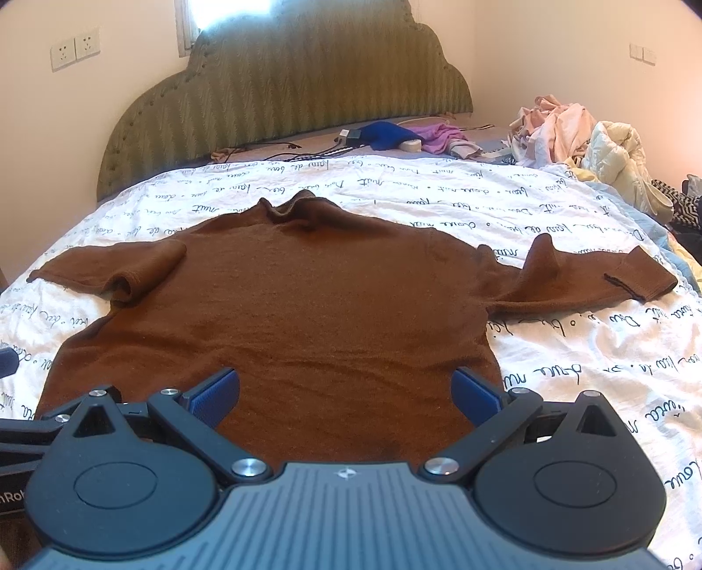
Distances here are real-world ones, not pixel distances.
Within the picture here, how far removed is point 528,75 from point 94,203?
233.9 cm

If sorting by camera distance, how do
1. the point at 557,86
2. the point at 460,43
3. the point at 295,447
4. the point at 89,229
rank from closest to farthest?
the point at 295,447 < the point at 89,229 < the point at 557,86 < the point at 460,43

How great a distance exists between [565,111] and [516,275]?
2.792 feet

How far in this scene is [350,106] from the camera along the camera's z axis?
128.3cm

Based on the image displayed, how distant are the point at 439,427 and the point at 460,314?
0.115 metres

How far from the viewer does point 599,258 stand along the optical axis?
33.3cm

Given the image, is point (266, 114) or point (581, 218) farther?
point (266, 114)

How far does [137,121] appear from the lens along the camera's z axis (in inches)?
30.37

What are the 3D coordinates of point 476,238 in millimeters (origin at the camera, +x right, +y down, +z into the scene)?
(169, -73, 401)

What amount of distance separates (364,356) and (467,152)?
904 millimetres

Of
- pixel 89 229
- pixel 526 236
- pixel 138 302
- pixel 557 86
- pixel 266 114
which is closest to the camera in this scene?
pixel 138 302

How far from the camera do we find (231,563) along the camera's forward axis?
3.3cm

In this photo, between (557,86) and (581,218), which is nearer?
(581,218)

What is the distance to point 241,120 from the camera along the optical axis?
1.013 metres

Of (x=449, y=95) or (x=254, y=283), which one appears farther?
(x=449, y=95)

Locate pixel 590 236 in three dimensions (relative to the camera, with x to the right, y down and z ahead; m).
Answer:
(0.359, -0.086, 0.380)

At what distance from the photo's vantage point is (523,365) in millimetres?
232

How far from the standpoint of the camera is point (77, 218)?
77.7 cm

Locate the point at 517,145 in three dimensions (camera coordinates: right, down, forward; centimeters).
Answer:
(56.1, -48.9, 89.3)

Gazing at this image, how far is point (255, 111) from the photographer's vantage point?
1.028 m

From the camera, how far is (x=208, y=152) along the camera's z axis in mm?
988

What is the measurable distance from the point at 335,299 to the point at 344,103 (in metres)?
1.260

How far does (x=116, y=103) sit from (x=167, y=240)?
2.616 ft
